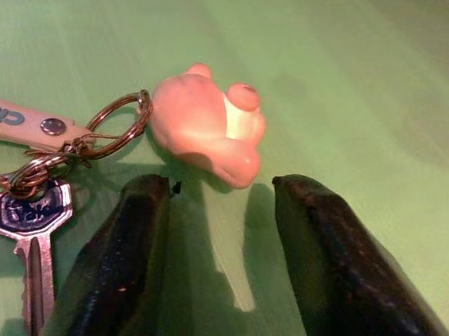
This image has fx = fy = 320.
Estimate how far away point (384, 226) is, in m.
0.117
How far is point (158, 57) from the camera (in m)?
0.144
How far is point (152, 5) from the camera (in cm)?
16.5
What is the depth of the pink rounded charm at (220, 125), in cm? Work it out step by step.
True size ≈ 4.2 cm
Edges: (155, 89), (257, 146)
Size in pixels = √((257 - 155)² + (146 - 89)²) = 117 px
Distance from the camera = focal length · true size / size in pixels = 320 · 4.2 / 117 = 11.5 cm
